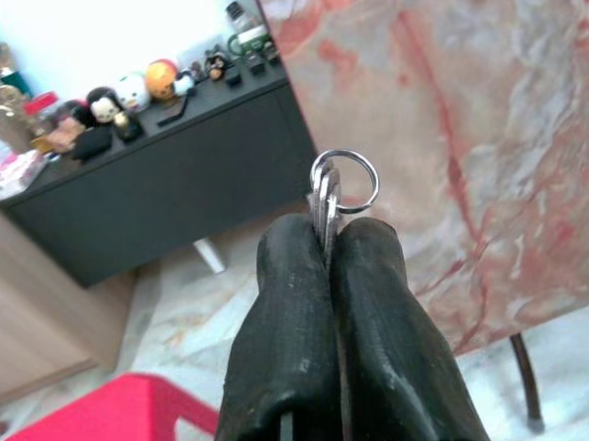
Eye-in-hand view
The point at (x=492, y=361) — depth, in centimeters? A rough figure will do. Number only.

85

how far away is the point at (x=336, y=259) from the camera in this shot
Measure in centimeters. A rough figure will do. Number only.

9

Next, the distance between the point at (x=436, y=213) and the point at (x=394, y=70). Measure in centimeters. A rough figure will do. Number only.

18

What is the depth value of the point at (x=361, y=236), in centimeters? A rough figure will do. Number only.

9

